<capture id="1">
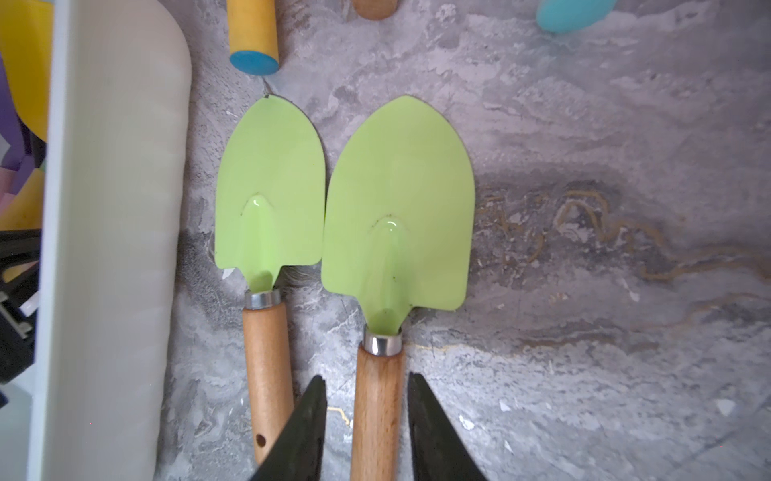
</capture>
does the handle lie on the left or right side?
left
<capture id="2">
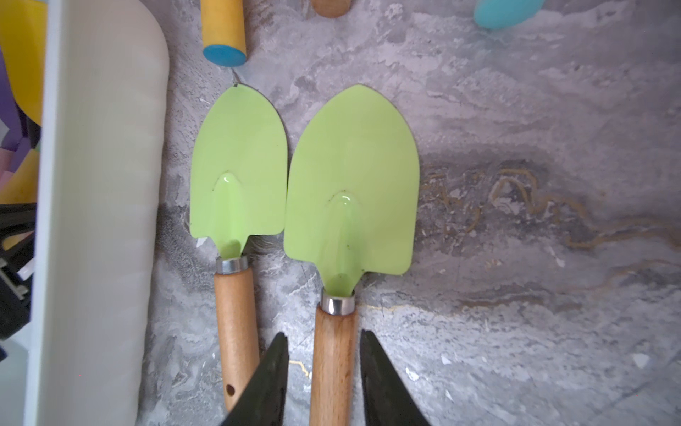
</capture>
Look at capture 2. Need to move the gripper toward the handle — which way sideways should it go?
left
